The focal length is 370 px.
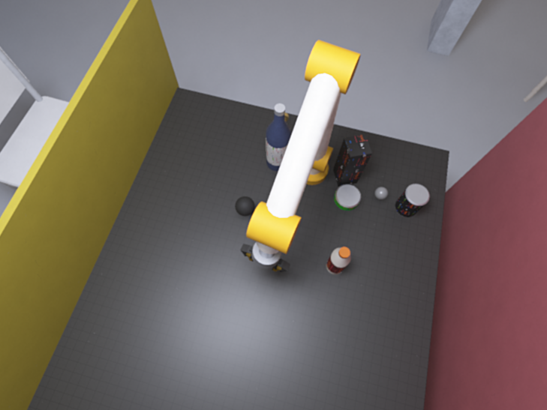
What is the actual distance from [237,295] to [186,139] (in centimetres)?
59.0

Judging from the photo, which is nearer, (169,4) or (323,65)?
(323,65)

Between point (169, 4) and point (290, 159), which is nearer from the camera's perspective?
point (290, 159)

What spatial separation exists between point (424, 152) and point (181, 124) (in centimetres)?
88.2

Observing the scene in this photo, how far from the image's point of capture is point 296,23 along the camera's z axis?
8.227 ft

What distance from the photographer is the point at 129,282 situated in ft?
3.705

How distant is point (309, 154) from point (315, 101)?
0.107 metres

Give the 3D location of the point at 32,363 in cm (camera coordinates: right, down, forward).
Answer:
(-62.9, 41.6, 96.9)

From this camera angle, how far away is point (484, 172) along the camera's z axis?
4.225ft

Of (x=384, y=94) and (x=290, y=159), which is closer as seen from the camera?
(x=290, y=159)

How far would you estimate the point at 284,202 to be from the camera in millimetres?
753

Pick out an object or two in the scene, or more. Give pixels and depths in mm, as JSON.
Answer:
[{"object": "box", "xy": [352, 160], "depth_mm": 1102}, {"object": "can", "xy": [347, 197], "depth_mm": 1213}, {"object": "bottle", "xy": [338, 260], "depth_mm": 1036}]

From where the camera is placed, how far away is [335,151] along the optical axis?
1321mm

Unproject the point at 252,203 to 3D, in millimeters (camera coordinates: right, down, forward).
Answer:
(-67, -5, 1181)

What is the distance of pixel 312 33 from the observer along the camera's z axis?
247.6 cm

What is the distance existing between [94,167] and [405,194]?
912 mm

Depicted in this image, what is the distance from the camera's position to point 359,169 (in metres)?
1.175

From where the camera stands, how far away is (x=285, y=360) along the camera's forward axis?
41.40 inches
